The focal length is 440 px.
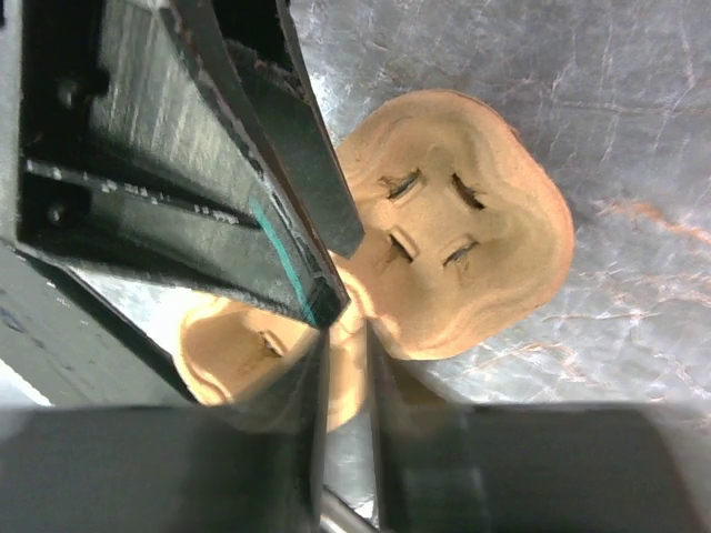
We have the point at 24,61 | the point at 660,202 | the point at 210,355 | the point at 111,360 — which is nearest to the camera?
the point at 24,61

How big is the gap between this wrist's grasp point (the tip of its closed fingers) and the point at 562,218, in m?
0.092

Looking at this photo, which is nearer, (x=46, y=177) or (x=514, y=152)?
(x=46, y=177)

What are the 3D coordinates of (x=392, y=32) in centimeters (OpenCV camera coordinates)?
(1.9, -11.7, 21.4)

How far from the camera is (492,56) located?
8.06 inches

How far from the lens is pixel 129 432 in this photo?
0.033 meters

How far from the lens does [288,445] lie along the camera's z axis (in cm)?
7.4

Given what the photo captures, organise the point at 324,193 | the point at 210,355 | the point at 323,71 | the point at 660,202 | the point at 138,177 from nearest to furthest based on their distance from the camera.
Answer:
the point at 138,177 < the point at 324,193 < the point at 660,202 < the point at 323,71 < the point at 210,355

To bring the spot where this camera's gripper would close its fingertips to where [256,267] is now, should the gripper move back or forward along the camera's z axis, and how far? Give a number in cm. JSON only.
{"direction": "back", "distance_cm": 3.9}

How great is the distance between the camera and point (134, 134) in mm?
94

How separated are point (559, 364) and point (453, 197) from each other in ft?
0.377

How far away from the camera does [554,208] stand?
0.164 meters

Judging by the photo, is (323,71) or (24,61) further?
(323,71)

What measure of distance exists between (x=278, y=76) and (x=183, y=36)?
0.057 m

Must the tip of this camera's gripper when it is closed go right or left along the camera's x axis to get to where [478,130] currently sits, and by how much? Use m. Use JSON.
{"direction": "right", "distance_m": 0.049}

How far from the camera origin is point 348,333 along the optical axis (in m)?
0.214

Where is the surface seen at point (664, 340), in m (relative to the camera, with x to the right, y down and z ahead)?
(0.161, 0.038, 0.222)

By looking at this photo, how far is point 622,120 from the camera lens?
198mm

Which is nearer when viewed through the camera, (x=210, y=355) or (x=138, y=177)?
(x=138, y=177)

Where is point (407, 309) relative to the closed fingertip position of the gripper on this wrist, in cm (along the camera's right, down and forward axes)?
(2.8, 0.0, 6.3)

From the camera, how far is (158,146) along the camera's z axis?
0.311 ft

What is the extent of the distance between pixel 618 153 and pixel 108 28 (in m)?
0.209

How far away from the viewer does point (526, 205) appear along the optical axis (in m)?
0.168

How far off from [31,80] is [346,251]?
10.4 cm

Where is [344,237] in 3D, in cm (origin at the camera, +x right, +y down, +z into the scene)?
(-0.3, -1.1, 15.7)

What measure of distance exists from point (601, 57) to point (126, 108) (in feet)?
0.651

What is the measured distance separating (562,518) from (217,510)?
36mm
